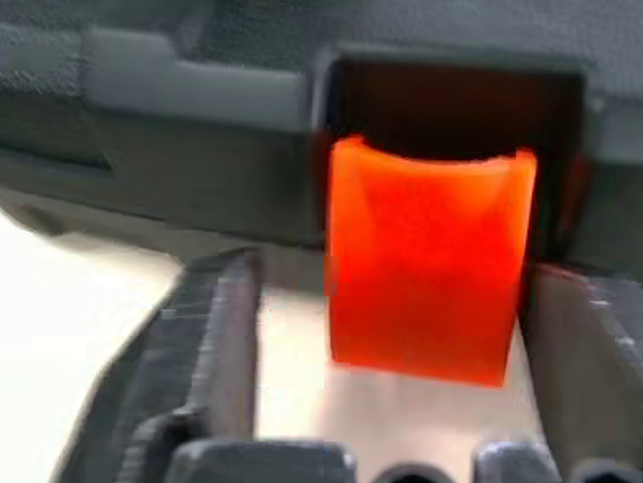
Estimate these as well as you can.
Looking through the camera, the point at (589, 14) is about 9.9 centimetres away.
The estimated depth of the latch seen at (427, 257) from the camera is 9.4 centimetres.
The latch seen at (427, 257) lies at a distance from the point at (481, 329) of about 1.4 centimetres.
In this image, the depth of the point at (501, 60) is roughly 9.3 centimetres.
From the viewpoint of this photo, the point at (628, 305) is 7.9 centimetres away.
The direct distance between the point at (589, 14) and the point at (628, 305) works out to 4.7 centimetres.
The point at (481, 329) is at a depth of 9.7 centimetres.
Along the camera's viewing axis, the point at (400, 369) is 10.4 centimetres out.
